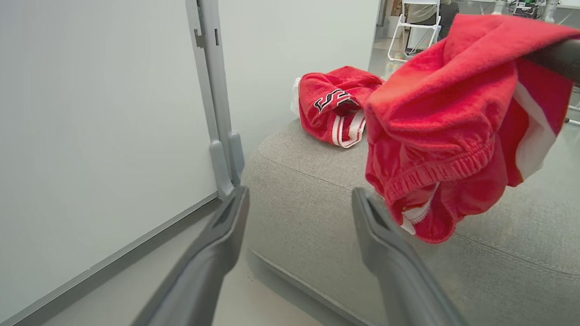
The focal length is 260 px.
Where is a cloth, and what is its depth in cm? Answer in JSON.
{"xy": [467, 109], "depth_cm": 15.1}
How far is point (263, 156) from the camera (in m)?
0.459
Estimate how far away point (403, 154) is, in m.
0.189
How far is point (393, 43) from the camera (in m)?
3.460
